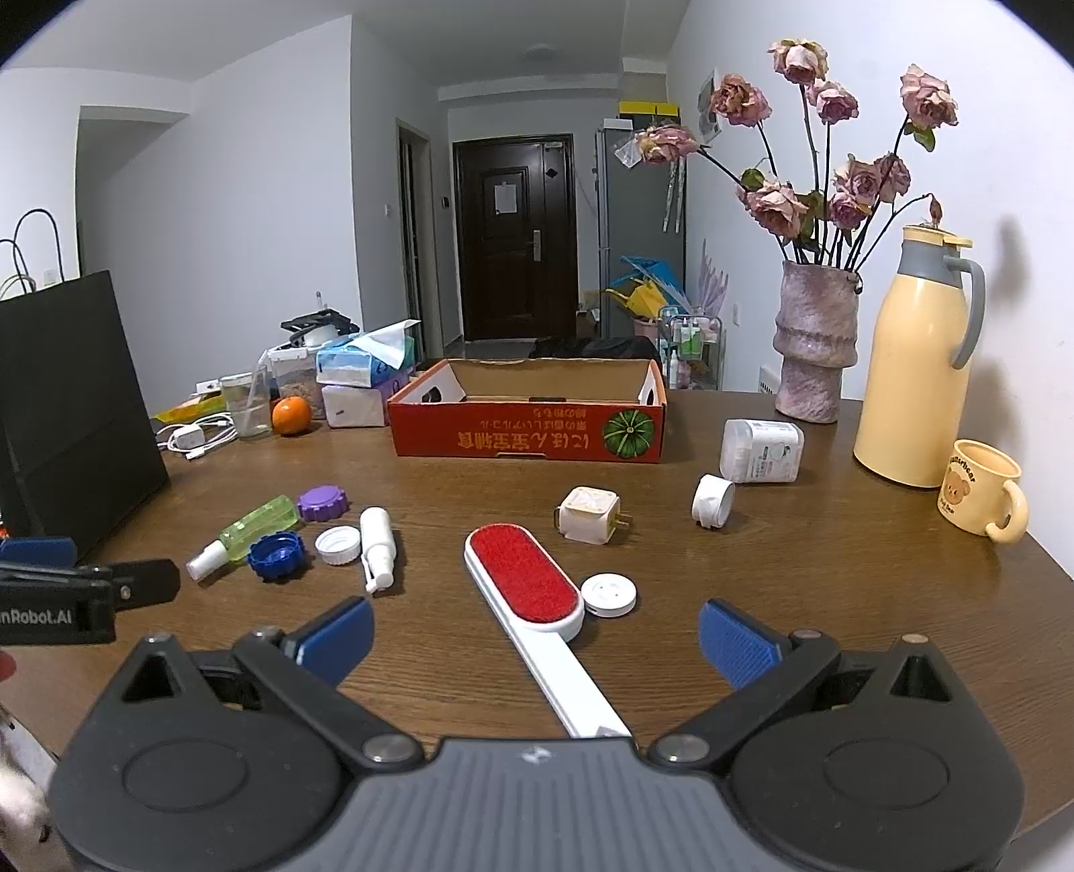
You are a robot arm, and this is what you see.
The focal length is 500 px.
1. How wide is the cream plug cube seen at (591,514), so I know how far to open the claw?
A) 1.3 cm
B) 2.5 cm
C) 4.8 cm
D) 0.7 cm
C
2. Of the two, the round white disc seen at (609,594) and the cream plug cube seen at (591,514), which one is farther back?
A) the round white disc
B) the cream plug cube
B
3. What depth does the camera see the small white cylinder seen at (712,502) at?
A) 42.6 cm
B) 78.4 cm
A
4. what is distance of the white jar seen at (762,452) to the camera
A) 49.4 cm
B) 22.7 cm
A
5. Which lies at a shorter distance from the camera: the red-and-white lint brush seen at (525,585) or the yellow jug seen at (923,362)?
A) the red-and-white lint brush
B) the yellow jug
A
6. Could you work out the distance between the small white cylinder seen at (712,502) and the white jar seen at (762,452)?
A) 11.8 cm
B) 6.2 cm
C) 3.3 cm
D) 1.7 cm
A
